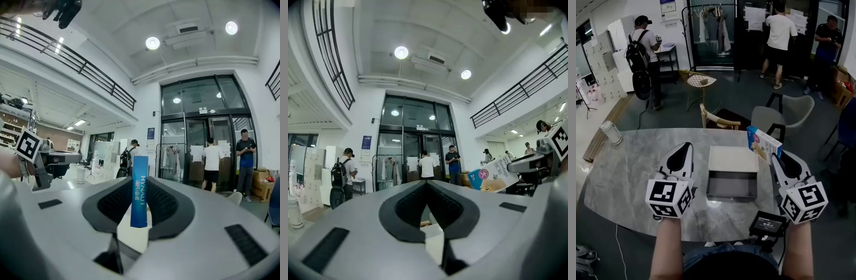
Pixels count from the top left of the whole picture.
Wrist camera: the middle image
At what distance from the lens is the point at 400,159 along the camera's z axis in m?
2.80

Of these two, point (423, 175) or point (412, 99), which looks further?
point (412, 99)

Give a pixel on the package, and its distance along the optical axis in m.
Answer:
(494,173), 0.184 m

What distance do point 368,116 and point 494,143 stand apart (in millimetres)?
7474

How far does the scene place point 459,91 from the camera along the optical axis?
4.73 metres

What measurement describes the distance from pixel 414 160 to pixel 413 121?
1681mm

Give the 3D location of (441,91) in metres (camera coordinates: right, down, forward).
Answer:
(0.745, -2.534, 3.984)

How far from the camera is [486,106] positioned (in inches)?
141.70

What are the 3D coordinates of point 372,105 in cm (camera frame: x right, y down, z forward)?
(-215.8, -137.9, 274.7)

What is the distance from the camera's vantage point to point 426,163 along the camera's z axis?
2.72 m

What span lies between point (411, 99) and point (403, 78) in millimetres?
1319

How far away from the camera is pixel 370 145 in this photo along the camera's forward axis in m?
2.32

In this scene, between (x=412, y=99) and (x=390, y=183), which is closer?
(x=390, y=183)

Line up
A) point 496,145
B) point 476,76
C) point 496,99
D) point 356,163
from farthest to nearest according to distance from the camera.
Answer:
point 496,145
point 476,76
point 496,99
point 356,163

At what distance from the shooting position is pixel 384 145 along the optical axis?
2.78m

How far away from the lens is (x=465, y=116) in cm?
444.5

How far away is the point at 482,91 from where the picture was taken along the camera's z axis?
3.84m

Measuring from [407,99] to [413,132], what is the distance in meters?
1.85
